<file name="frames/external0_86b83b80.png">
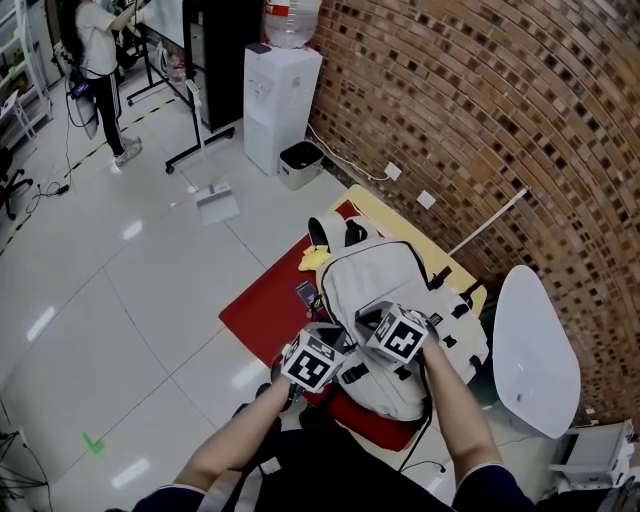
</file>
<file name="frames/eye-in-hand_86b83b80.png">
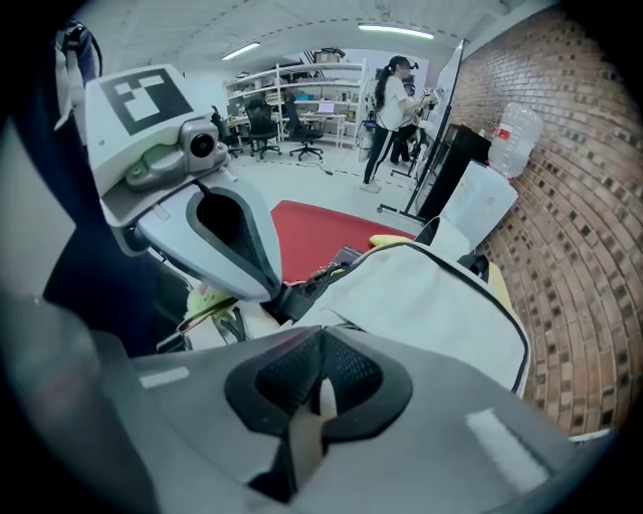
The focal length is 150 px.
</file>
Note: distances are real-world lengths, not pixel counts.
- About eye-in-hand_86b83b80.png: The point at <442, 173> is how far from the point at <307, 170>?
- 178.7 centimeters
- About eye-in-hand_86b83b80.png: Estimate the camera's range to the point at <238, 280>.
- 8.8 centimeters
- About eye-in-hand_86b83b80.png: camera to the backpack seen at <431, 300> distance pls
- 15.4 centimeters
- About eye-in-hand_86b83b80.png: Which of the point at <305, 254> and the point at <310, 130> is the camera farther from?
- the point at <310, 130>
